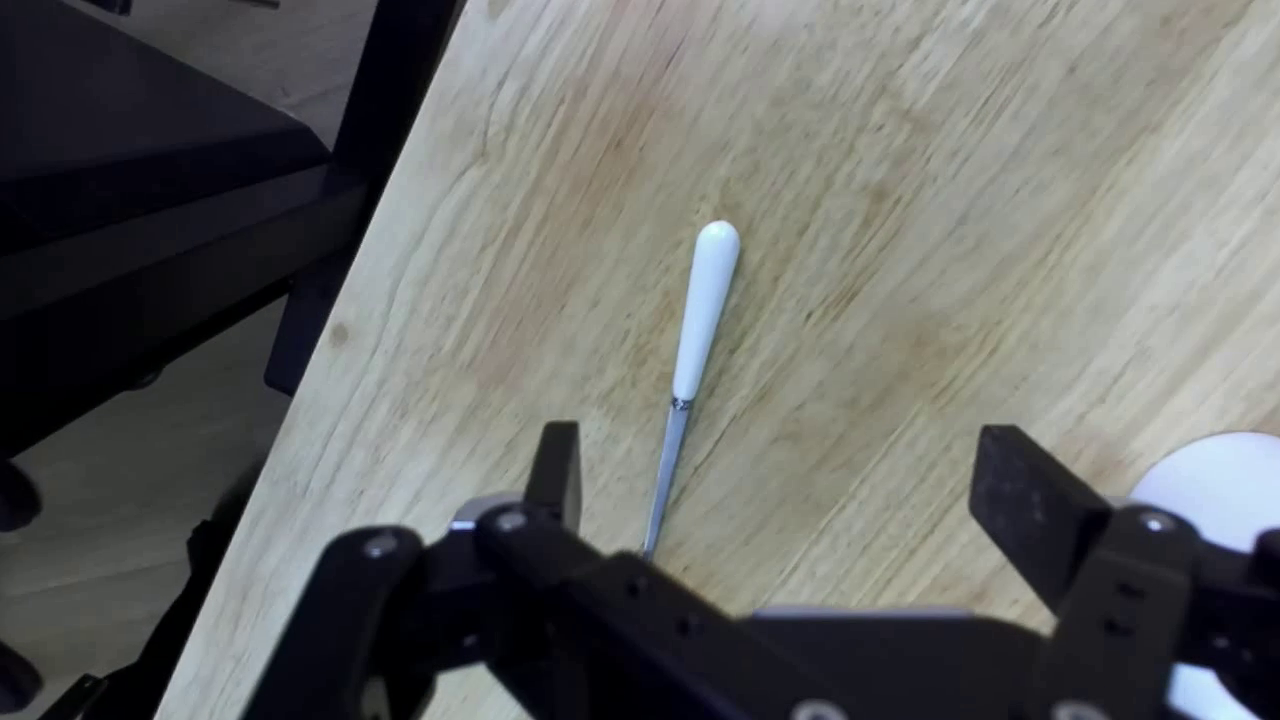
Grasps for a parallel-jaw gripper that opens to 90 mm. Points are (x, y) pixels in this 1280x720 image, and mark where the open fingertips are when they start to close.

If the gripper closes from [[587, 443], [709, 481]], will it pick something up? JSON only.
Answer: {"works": false, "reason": "slips"}

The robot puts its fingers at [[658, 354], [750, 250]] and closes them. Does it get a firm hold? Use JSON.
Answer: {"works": false, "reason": "slips"}

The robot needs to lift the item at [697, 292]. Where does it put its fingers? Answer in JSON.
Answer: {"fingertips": [[665, 311], [741, 315]]}

